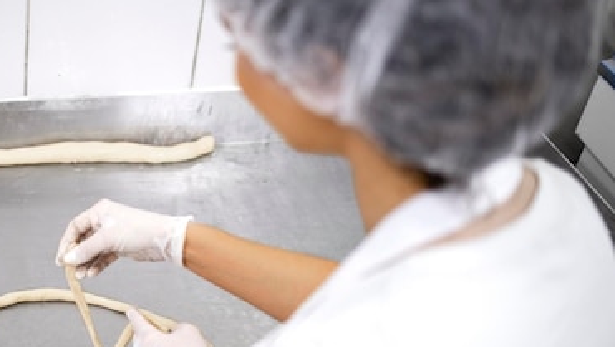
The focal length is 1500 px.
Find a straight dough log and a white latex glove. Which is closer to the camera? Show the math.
Straight dough log: at (67, 155), depth ~ 175.0 cm
White latex glove: at (121, 238), depth ~ 146.0 cm
Compare the depths: 146.0 < 175.0
Closer: white latex glove
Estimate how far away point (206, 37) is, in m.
1.765
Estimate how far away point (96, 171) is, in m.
1.767
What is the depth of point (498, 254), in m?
1.029
